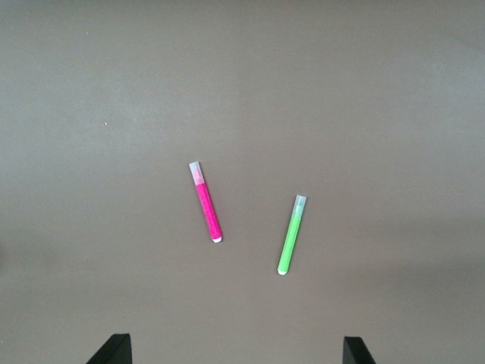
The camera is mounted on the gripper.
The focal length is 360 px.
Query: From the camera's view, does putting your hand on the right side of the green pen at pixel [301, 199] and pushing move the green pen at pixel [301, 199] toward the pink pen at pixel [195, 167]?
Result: yes
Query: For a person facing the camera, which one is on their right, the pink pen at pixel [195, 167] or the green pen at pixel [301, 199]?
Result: the pink pen
